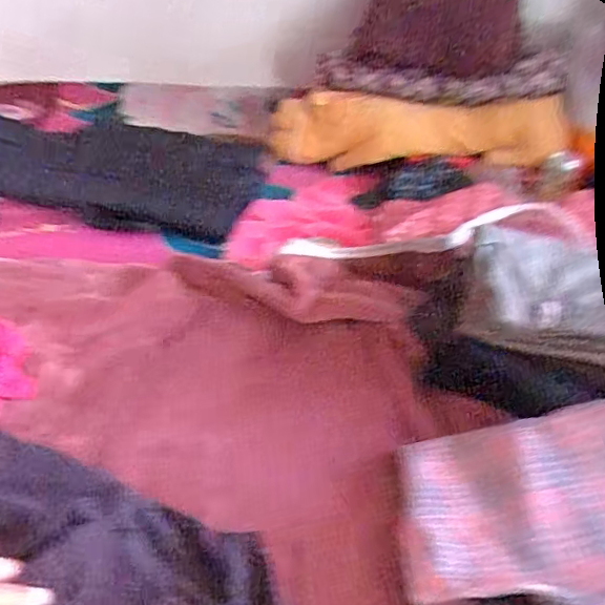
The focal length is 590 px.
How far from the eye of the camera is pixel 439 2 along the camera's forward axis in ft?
3.90

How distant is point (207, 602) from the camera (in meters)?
0.49

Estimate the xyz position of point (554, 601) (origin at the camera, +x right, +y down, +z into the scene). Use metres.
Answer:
(0.194, 0.230, 0.451)

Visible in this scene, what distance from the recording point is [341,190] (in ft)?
4.10

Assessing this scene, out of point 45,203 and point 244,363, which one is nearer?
point 244,363

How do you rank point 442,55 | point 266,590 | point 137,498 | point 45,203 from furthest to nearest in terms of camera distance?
point 442,55 → point 45,203 → point 137,498 → point 266,590

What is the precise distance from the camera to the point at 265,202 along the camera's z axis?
1210mm

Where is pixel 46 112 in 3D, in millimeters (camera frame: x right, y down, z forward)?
(-668, -495, 1528)

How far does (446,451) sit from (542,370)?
0.486 feet

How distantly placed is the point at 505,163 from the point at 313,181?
417 millimetres

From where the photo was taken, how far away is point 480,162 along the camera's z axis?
4.172ft

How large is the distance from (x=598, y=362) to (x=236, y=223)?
682 millimetres

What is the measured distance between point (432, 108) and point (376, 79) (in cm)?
14.1

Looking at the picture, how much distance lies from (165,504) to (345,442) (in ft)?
0.69

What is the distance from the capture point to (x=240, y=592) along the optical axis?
1.633 feet

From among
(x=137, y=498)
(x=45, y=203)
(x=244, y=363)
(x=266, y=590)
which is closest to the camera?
(x=266, y=590)

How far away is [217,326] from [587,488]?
473 mm

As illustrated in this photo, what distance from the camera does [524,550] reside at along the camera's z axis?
516 mm

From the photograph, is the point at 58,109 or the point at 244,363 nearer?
the point at 244,363

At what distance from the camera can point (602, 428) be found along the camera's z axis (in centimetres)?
60.1

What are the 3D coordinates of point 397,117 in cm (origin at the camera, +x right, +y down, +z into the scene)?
(21.5, -42.0, 132.5)

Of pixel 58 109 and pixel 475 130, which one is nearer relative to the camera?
pixel 475 130

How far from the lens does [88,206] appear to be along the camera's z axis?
1127mm
